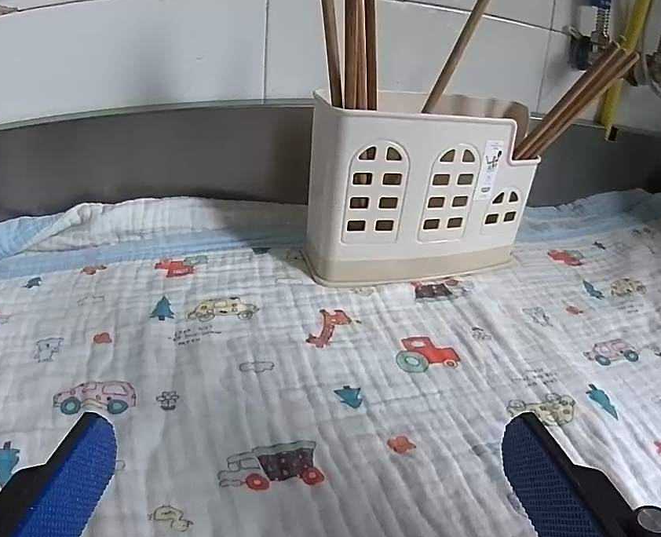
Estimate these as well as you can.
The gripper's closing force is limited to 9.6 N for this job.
**Now determine: the cream utensil holder seen at x=412, y=196 or the printed cloth seen at x=304, y=369, which is farther from the camera? Answer in a sentence.**
That would be the cream utensil holder.

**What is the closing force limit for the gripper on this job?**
The closing force limit is 9.6 N.

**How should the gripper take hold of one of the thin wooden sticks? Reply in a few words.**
Pinch the exposed upper part gently.

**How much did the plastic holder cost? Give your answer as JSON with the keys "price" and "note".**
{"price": null, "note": "The price can't be told from the photo."}

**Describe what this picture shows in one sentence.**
A cream plastic holder with wooden sticks in it stands on a white cloth printed with vehicles, trees and animals, in front of a tiled wall, with two blue gripper fingers at the lower edges.

**Which of the spot at x=628, y=298 or the spot at x=512, y=336 is the shorter distance from the camera? Answer in a sentence.**
The spot at x=512, y=336 is the nearer one.

**Kindly provide the distance between the printed cloth seen at x=304, y=369 and the cream utensil holder seen at x=412, y=196. Report lengths in inches. Tell me briefly.**
~5.9 inches

